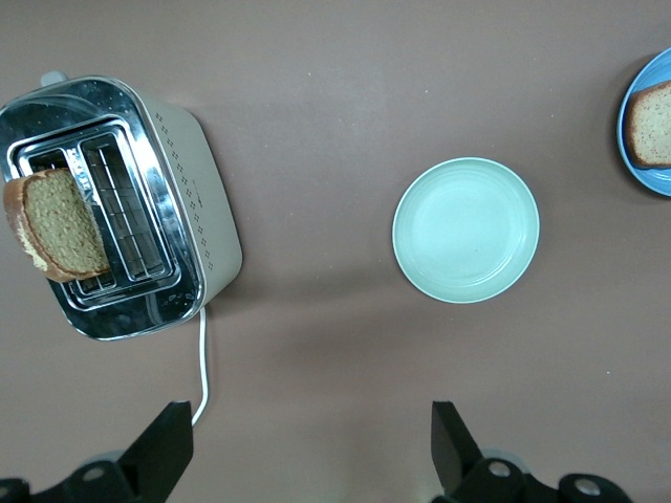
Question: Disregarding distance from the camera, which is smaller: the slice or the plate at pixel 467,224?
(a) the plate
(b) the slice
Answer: b

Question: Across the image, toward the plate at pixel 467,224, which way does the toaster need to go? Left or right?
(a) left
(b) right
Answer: b

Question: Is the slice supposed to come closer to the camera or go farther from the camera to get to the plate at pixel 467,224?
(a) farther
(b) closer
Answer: a

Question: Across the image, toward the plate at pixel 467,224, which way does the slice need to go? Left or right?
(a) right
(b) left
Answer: a

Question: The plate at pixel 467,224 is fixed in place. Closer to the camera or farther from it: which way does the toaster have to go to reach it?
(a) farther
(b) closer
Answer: a

